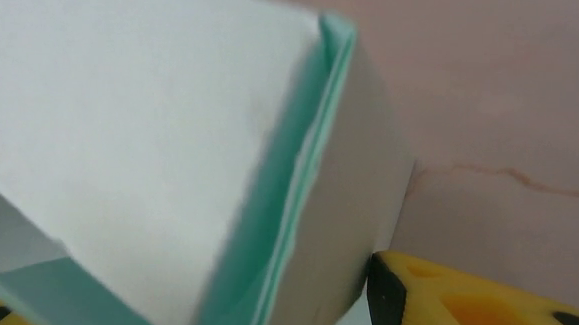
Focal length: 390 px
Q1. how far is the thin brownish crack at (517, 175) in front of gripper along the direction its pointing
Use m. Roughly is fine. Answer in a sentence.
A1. The forward distance from the fingertips along the gripper's pointing direction to the thin brownish crack at (517, 175) is 0.03 meters.

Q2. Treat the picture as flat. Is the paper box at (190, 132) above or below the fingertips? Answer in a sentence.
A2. In the picture, the paper box at (190, 132) is above the fingertips.

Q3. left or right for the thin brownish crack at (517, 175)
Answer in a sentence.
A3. The thin brownish crack at (517, 175) lies to the gripper's right.

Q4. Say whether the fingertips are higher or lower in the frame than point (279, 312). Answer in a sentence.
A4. In the frame, the fingertips appear higher than point (279, 312).

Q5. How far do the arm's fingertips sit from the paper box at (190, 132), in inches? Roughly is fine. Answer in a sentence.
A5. The paper box at (190, 132) lies roughly 2 inches from the fingertips.

